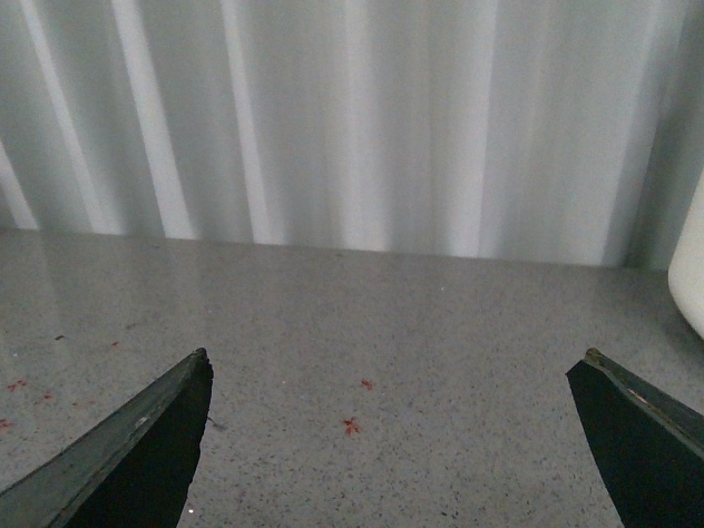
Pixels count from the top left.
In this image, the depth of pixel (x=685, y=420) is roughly 7 cm.
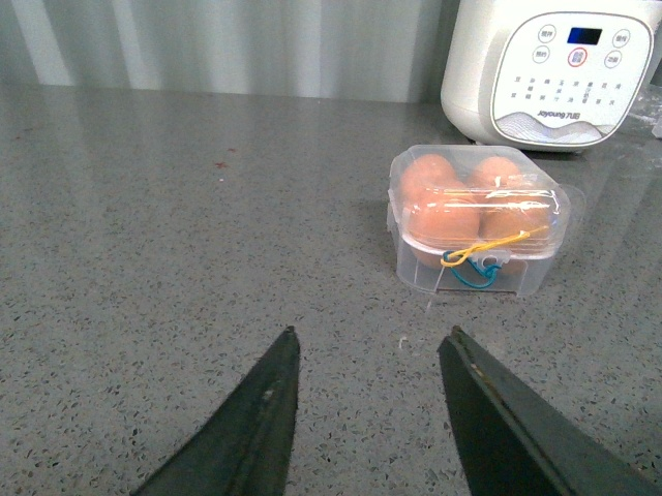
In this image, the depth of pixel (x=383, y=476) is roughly 16 cm.
